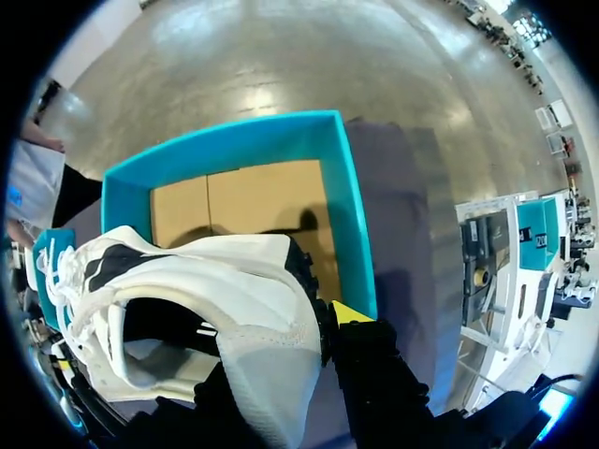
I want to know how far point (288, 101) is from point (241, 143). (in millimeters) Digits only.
1217

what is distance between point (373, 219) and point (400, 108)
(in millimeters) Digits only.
1450

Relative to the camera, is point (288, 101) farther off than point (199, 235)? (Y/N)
Y.

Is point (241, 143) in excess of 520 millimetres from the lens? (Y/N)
N.

